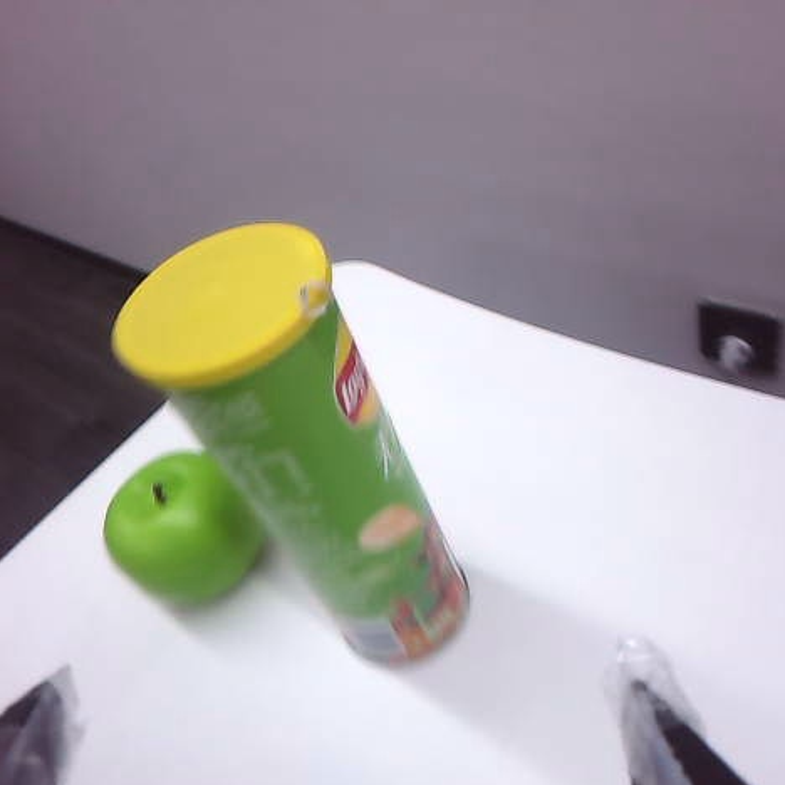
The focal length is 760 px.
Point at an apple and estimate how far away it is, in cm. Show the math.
Pixel: (181, 532)
Edge pixels: (130, 478), (236, 583)
Apparent span = √((236 - 130)² + (583 - 478)²) = 149 px
True span ≈ 7.9 cm
Depth = focal length · true span / apparent span = 760 · 7.9 / 149 = 40.3 cm
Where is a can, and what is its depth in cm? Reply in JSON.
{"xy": [233, 326], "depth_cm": 22.7}
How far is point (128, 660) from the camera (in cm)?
40.8
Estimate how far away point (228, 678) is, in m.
0.383
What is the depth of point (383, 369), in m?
0.514
